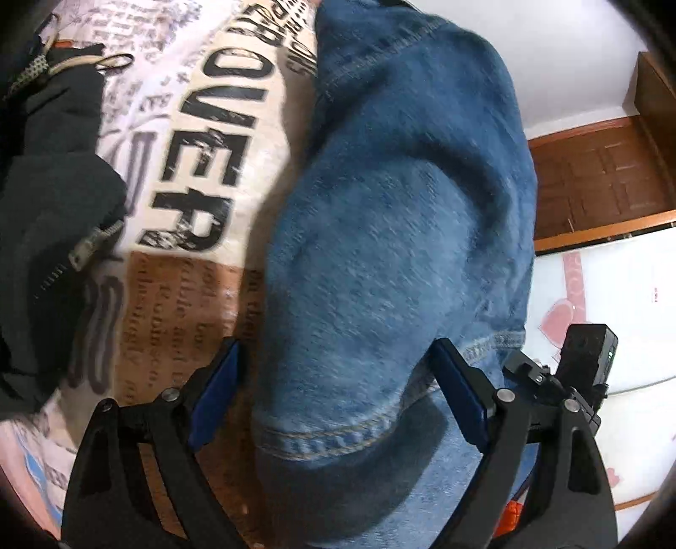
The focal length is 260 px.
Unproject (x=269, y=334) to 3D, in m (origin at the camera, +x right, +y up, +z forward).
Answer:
(-0.024, -0.021, 0.086)

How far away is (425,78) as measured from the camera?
74 mm

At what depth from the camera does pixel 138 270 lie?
0.081 meters

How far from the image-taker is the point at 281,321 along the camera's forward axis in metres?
0.083

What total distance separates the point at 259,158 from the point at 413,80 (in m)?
0.069

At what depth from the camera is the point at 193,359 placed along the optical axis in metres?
0.090

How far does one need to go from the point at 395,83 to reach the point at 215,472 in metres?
0.184

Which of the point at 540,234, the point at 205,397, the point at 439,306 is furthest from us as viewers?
the point at 540,234

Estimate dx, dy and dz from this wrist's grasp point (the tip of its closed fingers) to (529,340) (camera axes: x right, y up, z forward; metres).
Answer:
(0.886, -0.278, 0.809)

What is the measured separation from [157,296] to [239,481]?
10.0cm

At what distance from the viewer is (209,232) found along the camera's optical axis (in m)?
0.091

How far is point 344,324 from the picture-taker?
0.078m

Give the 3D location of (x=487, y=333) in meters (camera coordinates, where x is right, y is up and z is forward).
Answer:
(0.088, -0.036, 0.133)

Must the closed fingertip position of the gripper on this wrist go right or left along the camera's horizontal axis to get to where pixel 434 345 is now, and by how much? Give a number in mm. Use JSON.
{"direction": "right", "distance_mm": 41}

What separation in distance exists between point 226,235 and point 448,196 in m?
0.084

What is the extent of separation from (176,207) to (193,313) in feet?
0.141

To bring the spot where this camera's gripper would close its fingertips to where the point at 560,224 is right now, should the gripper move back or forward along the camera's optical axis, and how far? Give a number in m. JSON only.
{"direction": "forward", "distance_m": 1.148}

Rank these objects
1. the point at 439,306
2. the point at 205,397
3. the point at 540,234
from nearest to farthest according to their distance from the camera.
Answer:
1. the point at 205,397
2. the point at 439,306
3. the point at 540,234

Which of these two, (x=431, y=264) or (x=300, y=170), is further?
(x=300, y=170)

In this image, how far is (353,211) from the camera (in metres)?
0.082

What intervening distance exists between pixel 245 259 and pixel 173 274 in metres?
0.031

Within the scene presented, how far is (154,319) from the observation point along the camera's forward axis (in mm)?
83

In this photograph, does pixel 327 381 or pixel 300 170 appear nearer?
pixel 327 381

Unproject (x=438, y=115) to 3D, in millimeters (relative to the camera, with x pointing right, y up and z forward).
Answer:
(35, 55, 74)

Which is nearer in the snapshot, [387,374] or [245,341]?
[387,374]

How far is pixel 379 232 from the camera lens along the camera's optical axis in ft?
0.261

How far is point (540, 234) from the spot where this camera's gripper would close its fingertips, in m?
1.921
